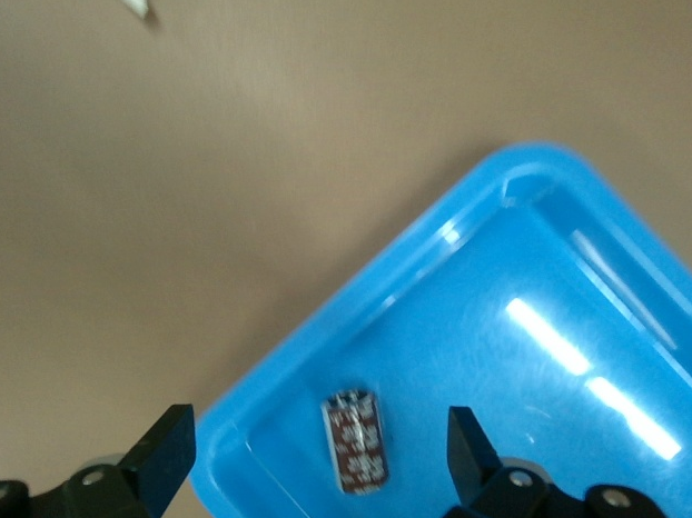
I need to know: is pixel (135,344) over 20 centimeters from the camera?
yes
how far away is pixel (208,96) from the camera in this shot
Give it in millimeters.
approximately 256 millimeters
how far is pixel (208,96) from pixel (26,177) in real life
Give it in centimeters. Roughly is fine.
approximately 13 centimeters
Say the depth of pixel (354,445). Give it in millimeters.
approximately 216 millimeters
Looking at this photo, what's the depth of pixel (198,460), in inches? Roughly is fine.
approximately 9 inches
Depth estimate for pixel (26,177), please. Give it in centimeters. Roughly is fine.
approximately 27 centimeters
